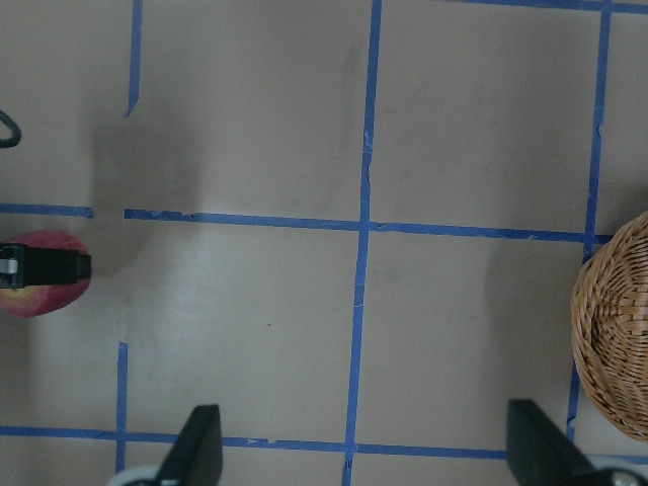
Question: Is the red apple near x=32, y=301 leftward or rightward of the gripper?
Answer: left

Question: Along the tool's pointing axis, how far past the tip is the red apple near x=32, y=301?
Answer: 23.3 cm

